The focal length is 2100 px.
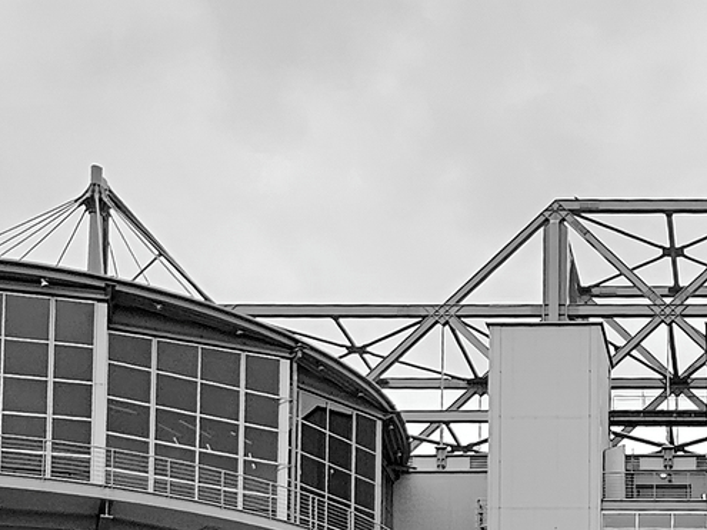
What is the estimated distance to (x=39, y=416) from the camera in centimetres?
5356

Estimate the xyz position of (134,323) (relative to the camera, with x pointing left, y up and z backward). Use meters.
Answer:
(5.62, -1.55, -55.58)

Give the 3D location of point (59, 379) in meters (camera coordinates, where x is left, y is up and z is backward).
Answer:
(7.35, -2.90, -53.98)

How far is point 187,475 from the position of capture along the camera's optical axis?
55326 millimetres

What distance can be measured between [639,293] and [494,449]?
501 inches

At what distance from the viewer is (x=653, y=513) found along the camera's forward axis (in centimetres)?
6225

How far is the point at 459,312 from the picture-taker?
7773 centimetres

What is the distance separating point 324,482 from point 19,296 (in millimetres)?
10959

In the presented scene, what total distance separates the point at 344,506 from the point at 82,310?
34.9 feet

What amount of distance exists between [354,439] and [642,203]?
14777 mm

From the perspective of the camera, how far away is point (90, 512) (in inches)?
2133

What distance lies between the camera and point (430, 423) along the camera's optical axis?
75.6m

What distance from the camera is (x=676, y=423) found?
73.8m

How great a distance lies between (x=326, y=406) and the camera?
199 ft

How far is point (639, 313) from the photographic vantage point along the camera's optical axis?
73149 millimetres

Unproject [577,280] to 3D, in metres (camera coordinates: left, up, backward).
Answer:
(-7.98, -0.54, -74.84)
